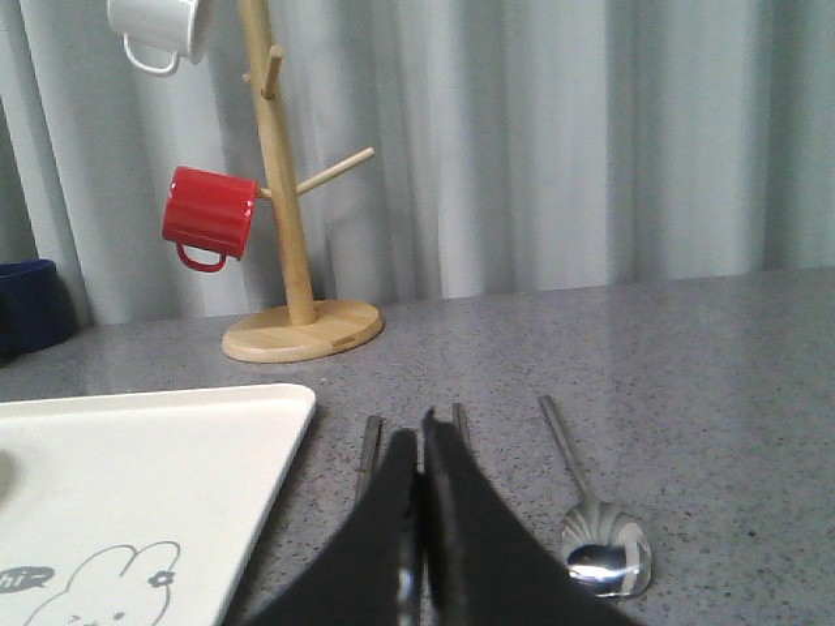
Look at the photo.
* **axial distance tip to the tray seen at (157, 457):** 0.24 m
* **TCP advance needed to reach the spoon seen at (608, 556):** 0.12 m
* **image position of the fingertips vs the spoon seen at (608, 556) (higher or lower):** Higher
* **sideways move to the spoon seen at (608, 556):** Right by 0.08 m
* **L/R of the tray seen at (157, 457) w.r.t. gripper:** Left
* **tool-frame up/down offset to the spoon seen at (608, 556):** Down by 0.13 m
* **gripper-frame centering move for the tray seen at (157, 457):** Left by 0.16 m, down by 0.16 m
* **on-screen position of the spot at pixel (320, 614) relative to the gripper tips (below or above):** Below
